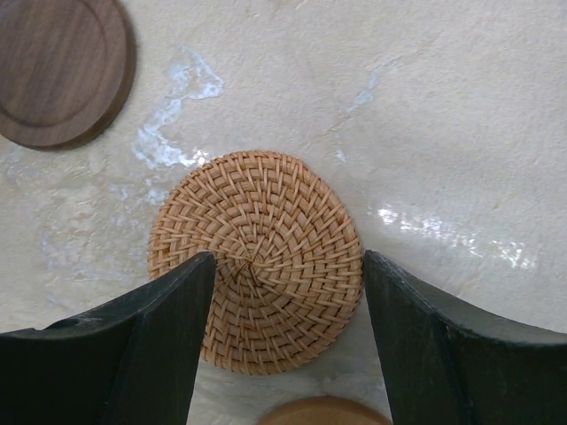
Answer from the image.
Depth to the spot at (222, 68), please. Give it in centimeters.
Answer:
16.3cm or so.
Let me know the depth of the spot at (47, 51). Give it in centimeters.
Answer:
It's about 16.9cm away.
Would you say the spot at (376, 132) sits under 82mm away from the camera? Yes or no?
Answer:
No
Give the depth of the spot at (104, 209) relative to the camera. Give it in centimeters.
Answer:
Roughly 17.1cm.
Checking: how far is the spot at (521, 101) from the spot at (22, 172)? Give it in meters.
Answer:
Roughly 0.239m in a straight line.
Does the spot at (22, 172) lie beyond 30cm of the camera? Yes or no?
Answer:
No
